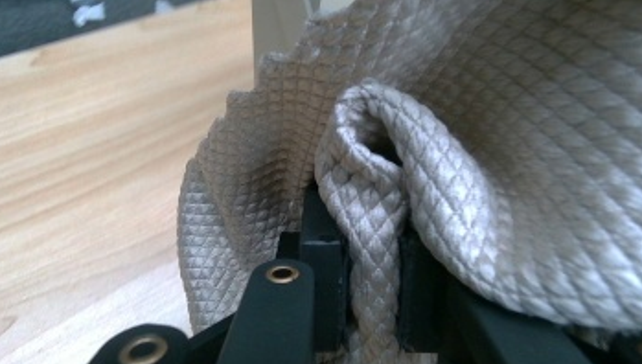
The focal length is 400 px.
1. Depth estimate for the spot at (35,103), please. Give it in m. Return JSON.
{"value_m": 0.245}
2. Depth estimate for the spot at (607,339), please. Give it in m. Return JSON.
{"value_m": 0.058}
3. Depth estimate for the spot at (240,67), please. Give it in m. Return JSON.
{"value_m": 0.284}
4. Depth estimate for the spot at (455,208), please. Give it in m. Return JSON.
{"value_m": 0.069}
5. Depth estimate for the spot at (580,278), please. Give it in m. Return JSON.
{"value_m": 0.058}
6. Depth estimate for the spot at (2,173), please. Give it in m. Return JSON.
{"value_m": 0.218}
